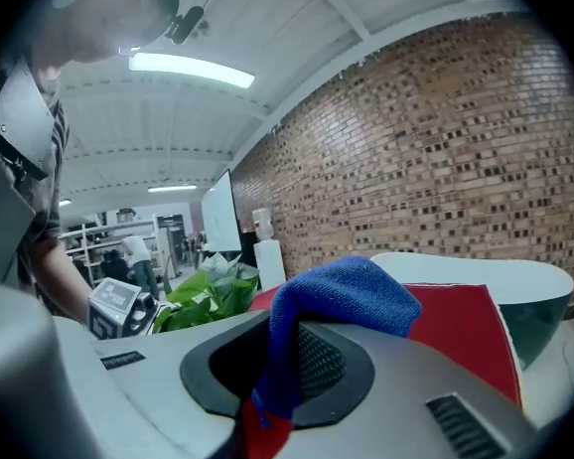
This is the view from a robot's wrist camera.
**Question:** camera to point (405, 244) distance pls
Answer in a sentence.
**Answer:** Point (405, 244) sits 114.4cm from the camera.

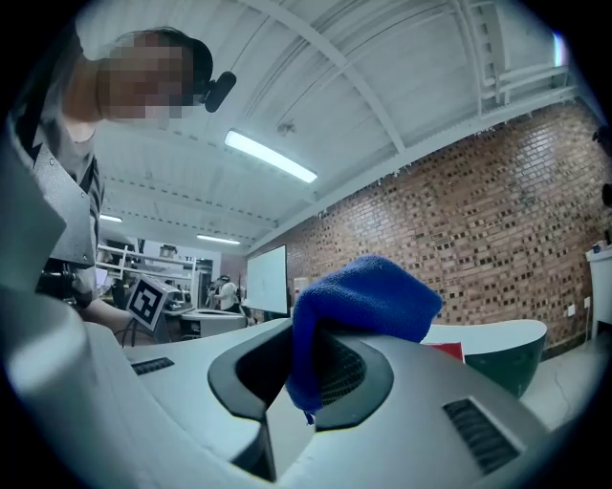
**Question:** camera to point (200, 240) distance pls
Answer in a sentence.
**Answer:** Point (200, 240) sits 500.0cm from the camera.

